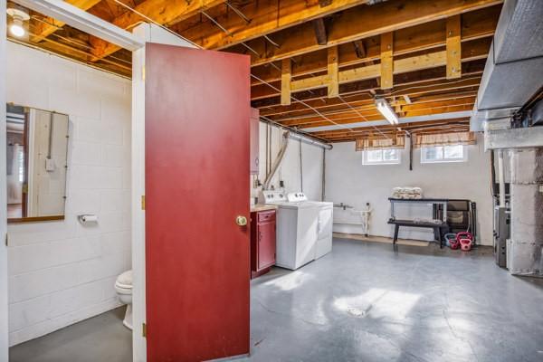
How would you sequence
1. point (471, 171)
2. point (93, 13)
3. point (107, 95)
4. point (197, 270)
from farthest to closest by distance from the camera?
1. point (471, 171)
2. point (107, 95)
3. point (93, 13)
4. point (197, 270)

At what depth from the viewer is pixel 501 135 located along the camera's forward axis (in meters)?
3.68

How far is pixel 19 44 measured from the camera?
87.7 inches

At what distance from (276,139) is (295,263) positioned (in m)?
2.42

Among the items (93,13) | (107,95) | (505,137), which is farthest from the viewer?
(505,137)

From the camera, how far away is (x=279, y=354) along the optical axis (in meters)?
2.08

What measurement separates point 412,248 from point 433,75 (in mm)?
3689

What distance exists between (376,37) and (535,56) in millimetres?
1206

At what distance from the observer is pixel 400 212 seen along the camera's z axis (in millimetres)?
6508

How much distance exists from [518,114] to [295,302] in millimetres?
3913

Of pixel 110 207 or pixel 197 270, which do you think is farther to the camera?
pixel 110 207

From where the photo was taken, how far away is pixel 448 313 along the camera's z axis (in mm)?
2762

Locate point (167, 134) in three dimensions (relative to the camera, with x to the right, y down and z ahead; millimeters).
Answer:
(-679, -306, 1849)

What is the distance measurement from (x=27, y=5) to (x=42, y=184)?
54.3 inches

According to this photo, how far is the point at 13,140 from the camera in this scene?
2.17 meters

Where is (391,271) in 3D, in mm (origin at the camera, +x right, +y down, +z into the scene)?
(1746, 1311, 4105)

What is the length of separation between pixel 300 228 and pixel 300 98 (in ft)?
6.09

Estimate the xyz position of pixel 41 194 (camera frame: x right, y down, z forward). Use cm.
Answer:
(-190, 11, 232)

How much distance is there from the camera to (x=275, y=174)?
17.5ft

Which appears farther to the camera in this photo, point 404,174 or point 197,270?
point 404,174

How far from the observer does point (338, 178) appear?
7332 millimetres

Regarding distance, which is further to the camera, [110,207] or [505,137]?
[505,137]

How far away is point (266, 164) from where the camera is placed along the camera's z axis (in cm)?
509
